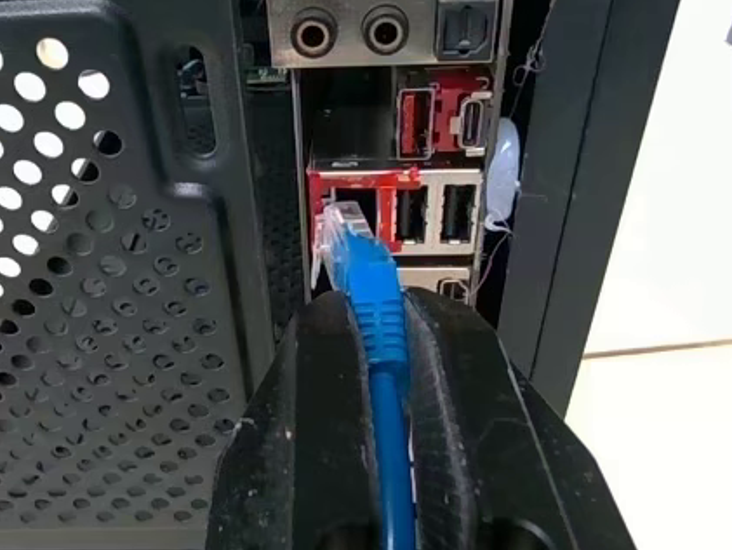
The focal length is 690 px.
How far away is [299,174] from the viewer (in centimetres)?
13.1

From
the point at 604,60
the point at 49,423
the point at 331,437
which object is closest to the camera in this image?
the point at 331,437

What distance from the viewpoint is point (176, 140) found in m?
0.123

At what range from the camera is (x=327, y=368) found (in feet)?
0.240

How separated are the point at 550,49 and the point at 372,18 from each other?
0.104ft

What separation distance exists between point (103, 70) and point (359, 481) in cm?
8.5

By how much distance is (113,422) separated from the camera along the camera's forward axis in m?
0.169

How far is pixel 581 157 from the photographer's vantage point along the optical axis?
0.443 ft

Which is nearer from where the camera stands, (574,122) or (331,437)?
(331,437)

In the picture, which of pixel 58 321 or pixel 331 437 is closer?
pixel 331 437

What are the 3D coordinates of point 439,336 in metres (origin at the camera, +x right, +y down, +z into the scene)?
(0.008, 0.007, 0.078)

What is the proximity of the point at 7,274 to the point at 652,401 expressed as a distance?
21.9 cm

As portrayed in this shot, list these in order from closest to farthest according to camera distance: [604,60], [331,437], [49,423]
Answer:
[331,437]
[604,60]
[49,423]

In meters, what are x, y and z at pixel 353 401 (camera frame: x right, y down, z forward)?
(-0.001, 0.013, 0.069)

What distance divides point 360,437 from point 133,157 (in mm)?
80

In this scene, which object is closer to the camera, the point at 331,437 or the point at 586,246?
the point at 331,437

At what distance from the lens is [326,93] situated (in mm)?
130

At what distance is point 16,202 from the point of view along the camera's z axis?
0.411ft

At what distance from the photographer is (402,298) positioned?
0.323 ft

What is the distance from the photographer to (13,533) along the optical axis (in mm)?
192

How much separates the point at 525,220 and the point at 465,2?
48mm

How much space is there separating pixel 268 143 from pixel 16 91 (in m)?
0.045

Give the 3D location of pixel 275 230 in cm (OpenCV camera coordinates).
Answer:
(-1.8, -0.9, 13.8)
